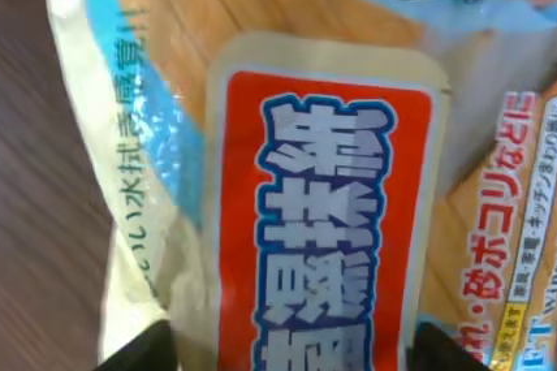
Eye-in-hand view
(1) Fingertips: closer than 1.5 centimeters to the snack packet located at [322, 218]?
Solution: No.
